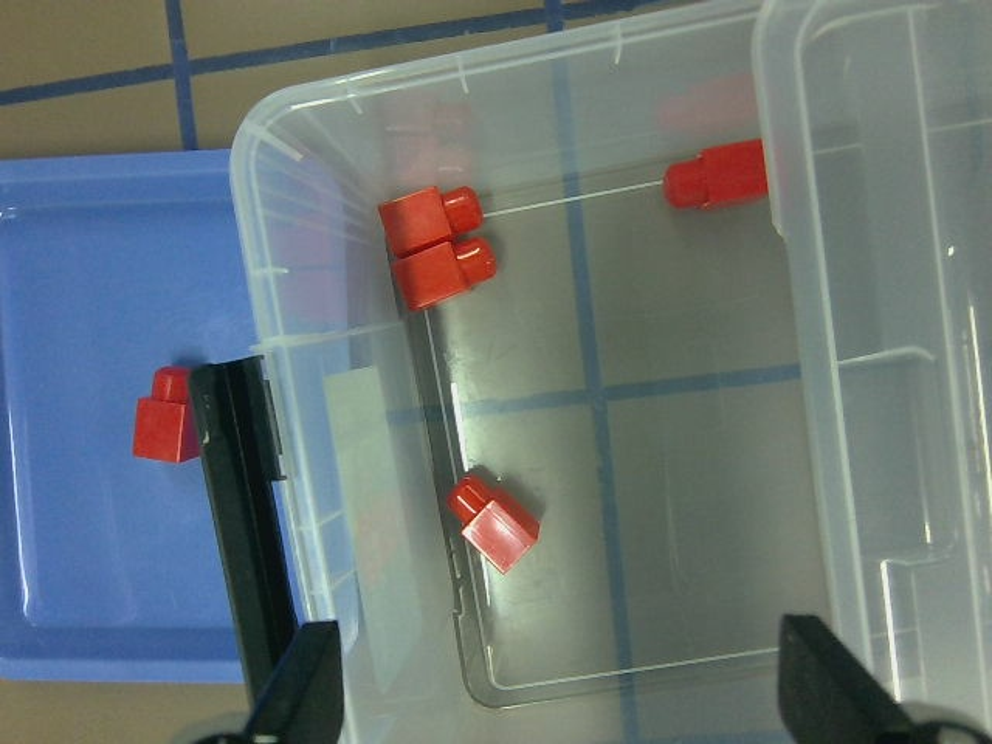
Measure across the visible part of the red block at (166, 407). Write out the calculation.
Physical size: about 5.7 cm
Edges: (166, 368), (166, 461)
Apparent size = 461 - 368 = 93 px
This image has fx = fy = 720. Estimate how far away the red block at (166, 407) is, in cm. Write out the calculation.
Distance from the camera = focal length * physical size / apparent size = 720 * 5.7 / 93 = 44.1 cm
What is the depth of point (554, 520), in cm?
46.0
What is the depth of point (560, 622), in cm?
46.4
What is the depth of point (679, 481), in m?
0.454
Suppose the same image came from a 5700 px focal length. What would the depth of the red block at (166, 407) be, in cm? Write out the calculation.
Distance from the camera = focal length * physical size / apparent size = 5700 * 5.7 / 93 = 349.4 cm
